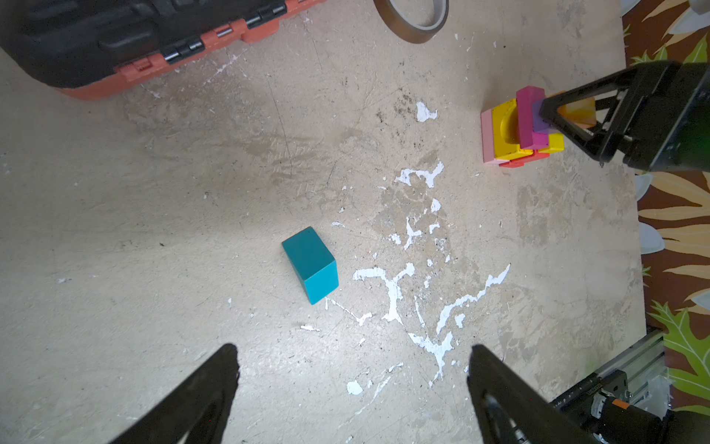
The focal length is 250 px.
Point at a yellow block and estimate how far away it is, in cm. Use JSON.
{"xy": [506, 141], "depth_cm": 29.1}
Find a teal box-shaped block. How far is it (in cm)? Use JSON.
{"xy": [311, 259], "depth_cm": 19.9}
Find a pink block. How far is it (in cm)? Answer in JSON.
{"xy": [533, 141], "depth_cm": 26.6}
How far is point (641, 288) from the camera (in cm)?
50.7
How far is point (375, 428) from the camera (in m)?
0.243
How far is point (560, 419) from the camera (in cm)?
6.2
